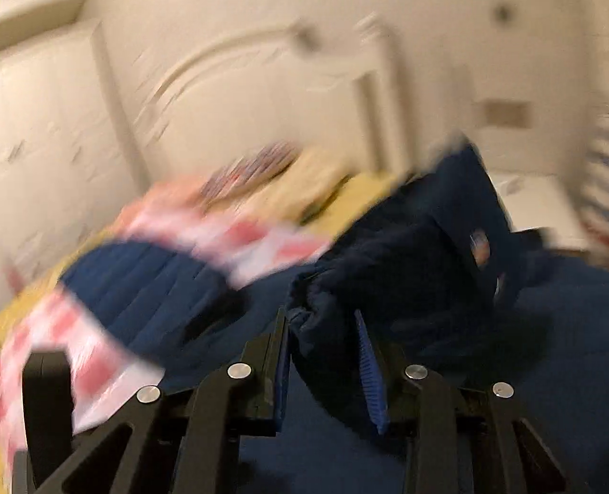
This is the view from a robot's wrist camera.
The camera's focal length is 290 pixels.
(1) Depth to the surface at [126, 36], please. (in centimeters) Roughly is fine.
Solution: The depth is 127cm.
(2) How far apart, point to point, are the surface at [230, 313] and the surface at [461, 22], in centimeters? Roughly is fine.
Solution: Estimated: 99cm.
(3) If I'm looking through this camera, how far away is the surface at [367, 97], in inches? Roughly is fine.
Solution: Close to 35in.
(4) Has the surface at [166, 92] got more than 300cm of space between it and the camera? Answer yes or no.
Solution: No
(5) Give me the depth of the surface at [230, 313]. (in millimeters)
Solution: It's roughly 321mm from the lens.
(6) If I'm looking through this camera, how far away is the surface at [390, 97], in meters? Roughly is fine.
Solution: 0.83m.
